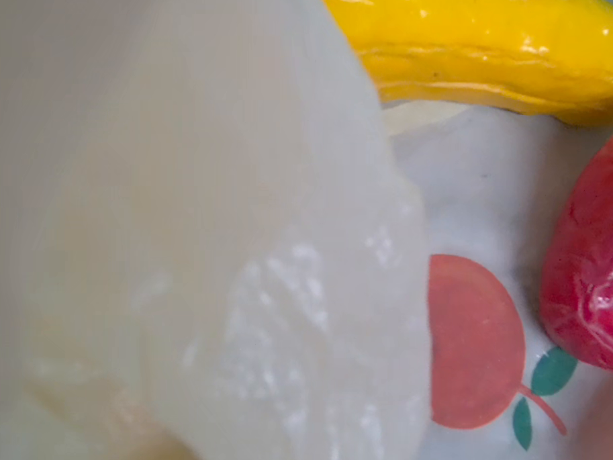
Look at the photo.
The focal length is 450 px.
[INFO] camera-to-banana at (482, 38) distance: 11.4 cm
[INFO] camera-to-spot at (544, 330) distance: 12.2 cm
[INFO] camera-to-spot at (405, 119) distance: 13.0 cm
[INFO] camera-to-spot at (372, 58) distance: 11.2 cm
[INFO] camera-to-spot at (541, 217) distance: 13.2 cm
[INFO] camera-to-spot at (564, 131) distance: 14.2 cm
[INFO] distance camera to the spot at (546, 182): 13.5 cm
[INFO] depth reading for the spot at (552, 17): 11.8 cm
